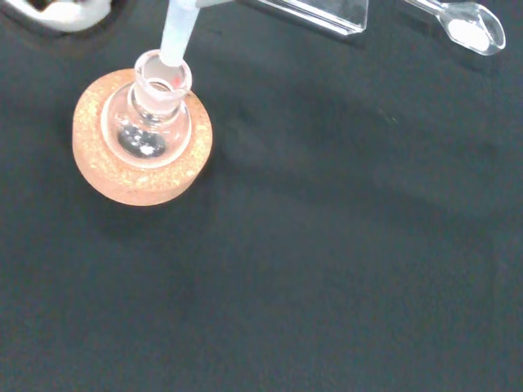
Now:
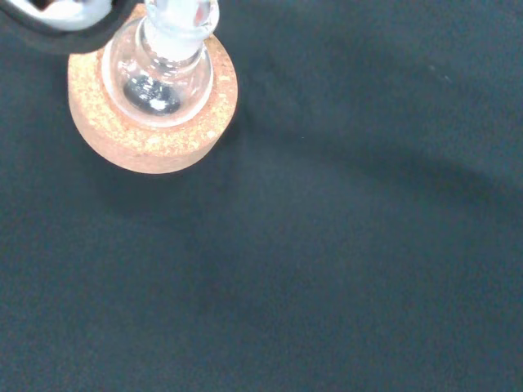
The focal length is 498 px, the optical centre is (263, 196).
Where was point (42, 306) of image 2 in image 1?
[49, 317]
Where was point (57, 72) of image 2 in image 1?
[62, 123]
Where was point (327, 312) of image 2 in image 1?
[289, 320]
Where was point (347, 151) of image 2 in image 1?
[307, 184]
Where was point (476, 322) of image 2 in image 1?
[418, 329]
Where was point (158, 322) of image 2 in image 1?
[145, 329]
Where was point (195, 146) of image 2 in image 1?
[177, 183]
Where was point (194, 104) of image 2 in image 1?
[176, 149]
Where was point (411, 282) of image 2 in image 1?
[362, 295]
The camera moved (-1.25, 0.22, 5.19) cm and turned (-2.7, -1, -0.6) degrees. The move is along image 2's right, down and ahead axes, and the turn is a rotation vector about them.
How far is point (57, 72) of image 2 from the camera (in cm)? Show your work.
Same point in image 1: (62, 123)
Lens distortion: small
Corrected for the turn = (62, 123) rotated by (2.7, 1, 0.6) degrees = (71, 97)
Parallax in y = 97 - 72 = 25 px
Pixels from centre = 97 - 196 = -99 px
Depth = (focal length * move down - pixels from centre * move ahead) / parallax = (498 * 0.22 - (-99) * 5.19) / 25 = (109.56 - (-513.81)) / 25 = 623.37 / 25 = 24.9 cm
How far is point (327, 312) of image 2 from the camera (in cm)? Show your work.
Same point in image 1: (289, 320)
Lens distortion: small
Corrected for the turn = (289, 320) rotated by (2.7, 1, 0.6) degrees = (296, 296)
Parallax in x = 296 - 327 = -31 px
Pixels from centre = 296 - 263 = 33 px
Depth = (focal length * move right - pixels from centre * move ahead) / parallax = (498 * (-1.25) - 33 * 5.19) / (-31) = (-622.5 - 171.27) / (-31) = -793.77 / (-31) = 25.6 cm
